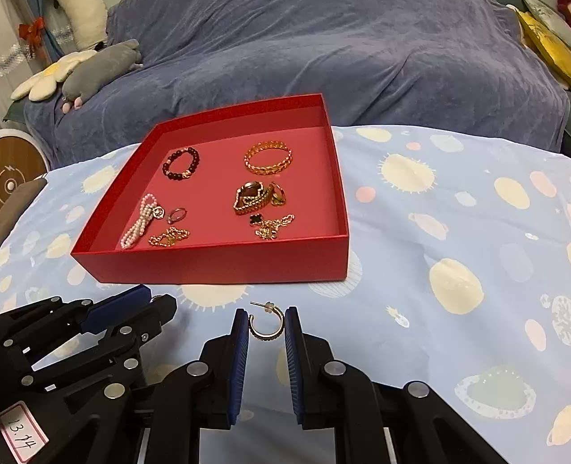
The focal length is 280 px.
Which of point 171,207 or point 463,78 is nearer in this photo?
point 171,207

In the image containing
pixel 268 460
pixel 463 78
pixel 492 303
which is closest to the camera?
pixel 268 460

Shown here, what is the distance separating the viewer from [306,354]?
8.7 centimetres

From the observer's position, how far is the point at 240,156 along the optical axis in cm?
33.4

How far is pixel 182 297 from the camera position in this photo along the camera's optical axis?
0.687ft

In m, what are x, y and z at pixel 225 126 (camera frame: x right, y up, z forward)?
(-0.081, 0.148, 0.358)

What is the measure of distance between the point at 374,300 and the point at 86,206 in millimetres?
391

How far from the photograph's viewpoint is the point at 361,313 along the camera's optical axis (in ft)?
0.605

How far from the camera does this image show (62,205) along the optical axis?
346 mm

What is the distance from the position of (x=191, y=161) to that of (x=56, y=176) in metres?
0.390

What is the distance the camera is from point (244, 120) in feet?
1.152

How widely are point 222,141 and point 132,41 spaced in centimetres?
121.2

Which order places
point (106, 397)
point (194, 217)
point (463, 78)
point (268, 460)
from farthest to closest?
point (463, 78) > point (194, 217) > point (268, 460) > point (106, 397)

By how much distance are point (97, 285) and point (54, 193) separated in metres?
0.320

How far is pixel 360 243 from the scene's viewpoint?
0.736 ft

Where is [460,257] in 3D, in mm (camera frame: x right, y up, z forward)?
(148, -20, 197)

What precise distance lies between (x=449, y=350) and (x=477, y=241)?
4.29 inches

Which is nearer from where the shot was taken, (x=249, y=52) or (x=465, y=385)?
(x=465, y=385)

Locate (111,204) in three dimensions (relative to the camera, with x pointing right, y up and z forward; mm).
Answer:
(-191, 32, 260)

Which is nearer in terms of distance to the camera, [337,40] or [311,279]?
[311,279]

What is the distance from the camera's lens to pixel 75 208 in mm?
330

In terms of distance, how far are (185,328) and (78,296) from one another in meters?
0.142

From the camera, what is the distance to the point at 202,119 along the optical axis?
13.77 inches
